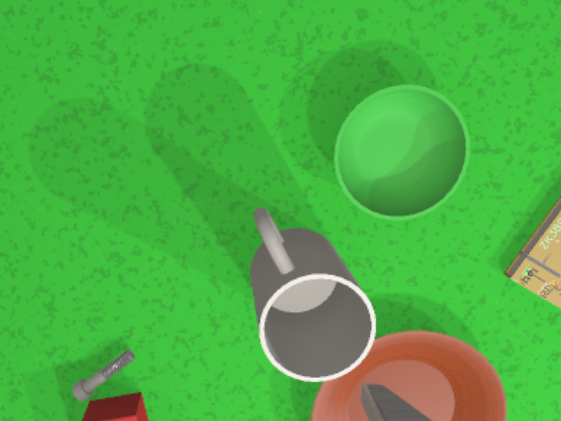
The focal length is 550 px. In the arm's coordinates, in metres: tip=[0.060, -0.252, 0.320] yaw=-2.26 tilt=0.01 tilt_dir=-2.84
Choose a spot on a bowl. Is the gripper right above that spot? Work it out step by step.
Bowl: pixel (402, 152)
Going straight down, the gripper lands at: (208, 161)
Offset right in the picture ~ 0.145 m
Offset up in the picture ~ 0.004 m
Picture right, in the arm's axes = (cos(yaw), sin(yaw)) = (cos(-2.26), sin(-2.26)) = (-0.636, -0.772)
Picture up, in the arm's axes = (-sin(yaw), cos(yaw)) = (0.772, -0.636)
Move = offset right * picture right + offset up * picture up = 0.145 * (-0.636, -0.772) + 0.004 * (0.772, -0.636) = (-0.089, -0.114) m
Target = tip + move = (0.060, -0.252) + (-0.089, -0.114) = (-0.029, -0.366) m
Distance to move = sqrt((-0.089)**2 + (-0.114)**2) = 0.145 m
Lined up (within 0.02 m)? 0.145 >= 0.02, so no
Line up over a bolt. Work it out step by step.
Bolt: pixel (101, 376)
Going straight down, the gripper lands at: (208, 161)
Offset right in the picture ~ -0.090 m
Offset up in the picture ~ -0.172 m
Picture right, in the arm's axes = (cos(yaw), sin(yaw)) = (cos(-2.26), sin(-2.26)) = (-0.636, -0.772)
Picture up, in the arm's axes = (-sin(yaw), cos(yaw)) = (0.772, -0.636)
Move = offset right * picture right + offset up * picture up = -0.090 * (-0.636, -0.772) + (-0.172) * (0.772, -0.636) = (-0.076, 0.179) m
Target = tip + move = (0.060, -0.252) + (-0.076, 0.179) = (-0.016, -0.073) m
Distance to move = sqrt((-0.076)**2 + 0.179**2) = 0.194 m
Lined up already (within 0.02 m)? 0.194 >= 0.02, so no
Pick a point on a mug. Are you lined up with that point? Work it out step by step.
Mug: pixel (310, 311)
Going straight down, the gripper lands at: (208, 161)
Offset right in the picture ~ 0.078 m
Offset up in the picture ~ -0.121 m
Picture right, in the arm's axes = (cos(yaw), sin(yaw)) = (cos(-2.26), sin(-2.26)) = (-0.636, -0.772)
Picture up, in the arm's axes = (-sin(yaw), cos(yaw)) = (0.772, -0.636)
Move = offset right * picture right + offset up * picture up = 0.078 * (-0.636, -0.772) + (-0.121) * (0.772, -0.636) = (-0.143, 0.017) m
Target = tip + move = (0.060, -0.252) + (-0.143, 0.017) = (-0.083, -0.235) m
Distance to move = sqrt((-0.143)**2 + 0.017**2) = 0.144 m
Lined up (within 0.02 m)? 0.144 >= 0.02, so no
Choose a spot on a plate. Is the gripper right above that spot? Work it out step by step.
Plate: pixel (422, 381)
Going straight down, the gripper lands at: (208, 161)
Offset right in the picture ~ 0.174 m
Offset up in the picture ~ -0.187 m
Picture right, in the arm's axes = (cos(yaw), sin(yaw)) = (cos(-2.26), sin(-2.26)) = (-0.636, -0.772)
Picture up, in the arm's axes = (-sin(yaw), cos(yaw)) = (0.772, -0.636)
Move = offset right * picture right + offset up * picture up = 0.174 * (-0.636, -0.772) + (-0.187) * (0.772, -0.636) = (-0.255, -0.015) m
Target = tip + move = (0.060, -0.252) + (-0.255, -0.015) = (-0.195, -0.267) m
Distance to move = sqrt((-0.255)**2 + (-0.015)**2) = 0.255 m
Lined up (within 0.02 m)? 0.255 >= 0.02, so no
